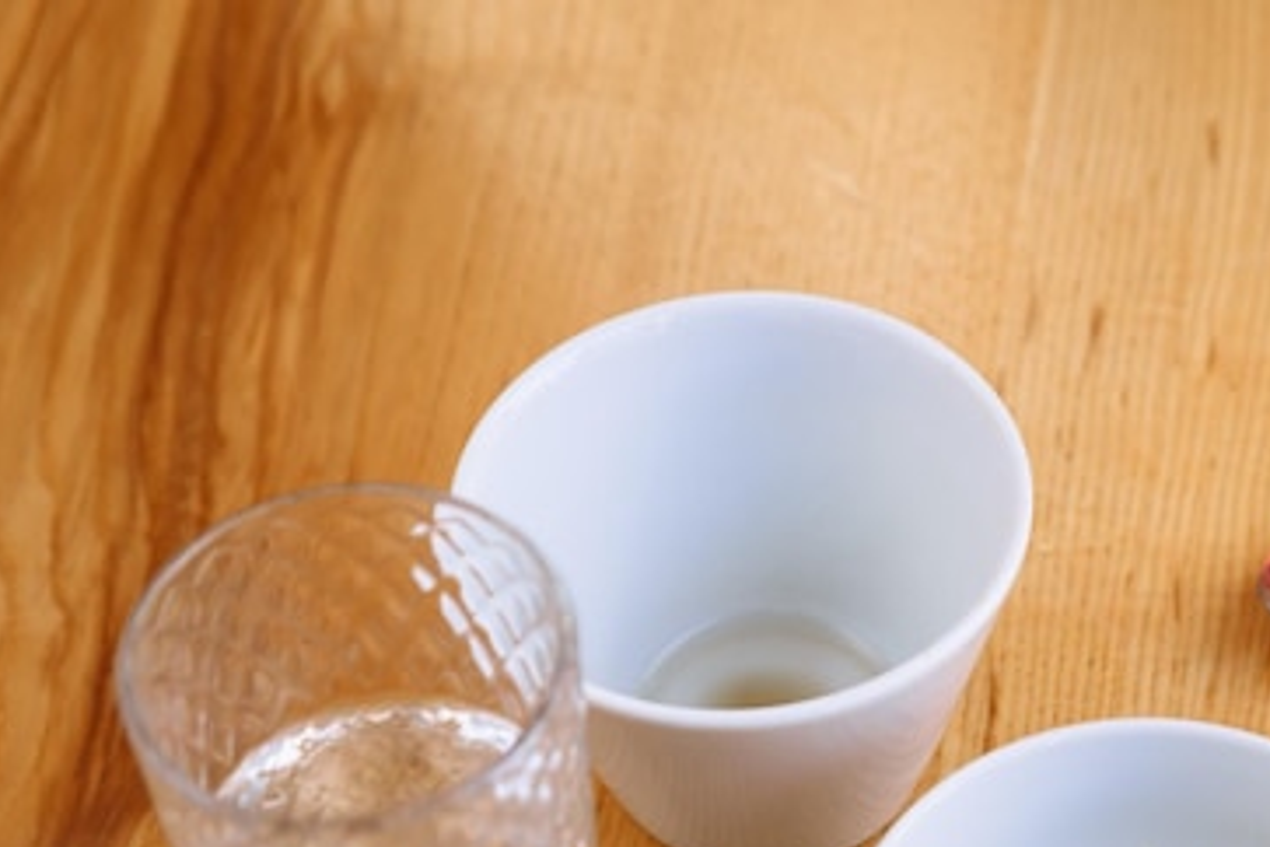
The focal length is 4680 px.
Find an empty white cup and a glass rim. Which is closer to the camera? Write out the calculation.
Empty white cup: pixel (764, 554), depth ≈ 84.4 cm
Glass rim: pixel (372, 817), depth ≈ 67.8 cm
Compare the depths: 67.8 < 84.4
Answer: glass rim
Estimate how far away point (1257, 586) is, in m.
0.85
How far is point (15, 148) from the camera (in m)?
0.92
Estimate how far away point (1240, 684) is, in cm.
83.8
